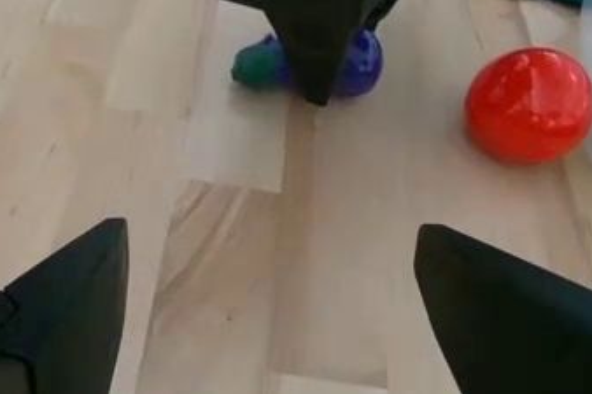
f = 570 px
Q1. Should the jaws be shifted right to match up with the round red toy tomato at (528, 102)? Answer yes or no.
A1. Yes

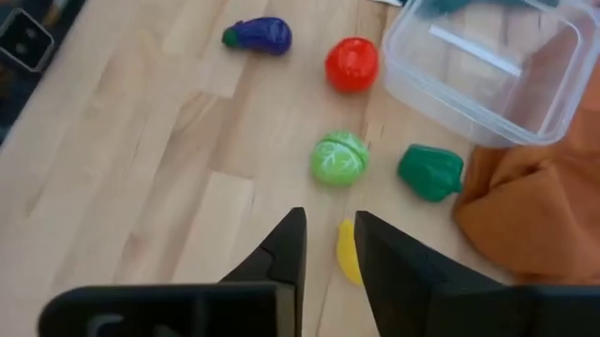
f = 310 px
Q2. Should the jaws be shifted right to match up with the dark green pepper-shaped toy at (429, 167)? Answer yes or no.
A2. Yes

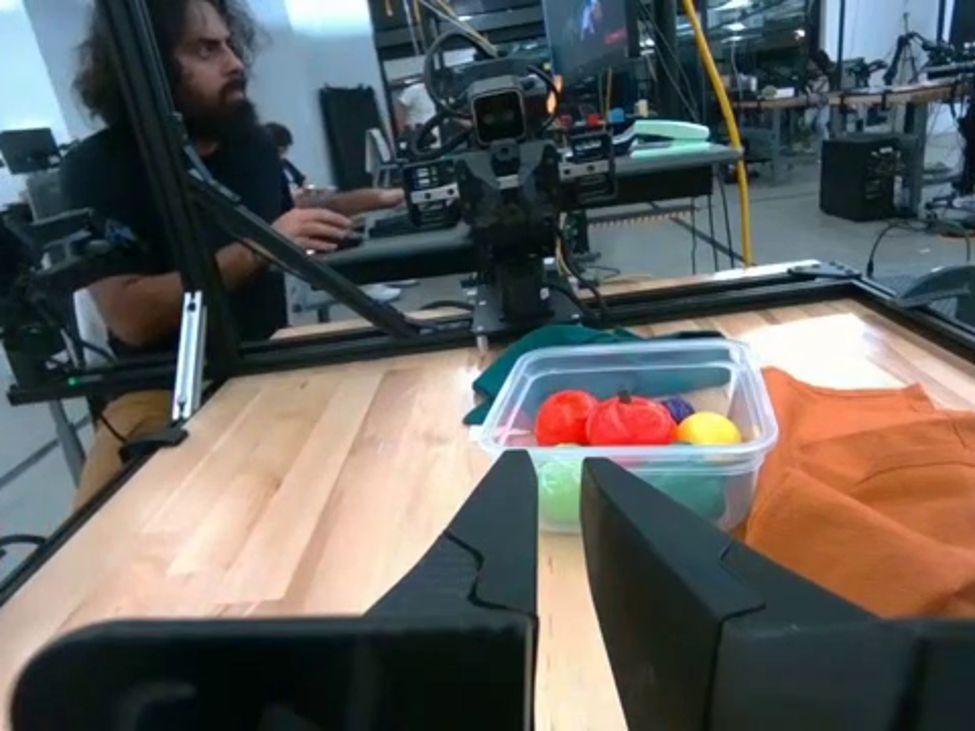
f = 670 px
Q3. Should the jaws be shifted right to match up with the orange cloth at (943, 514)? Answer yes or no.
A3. Yes

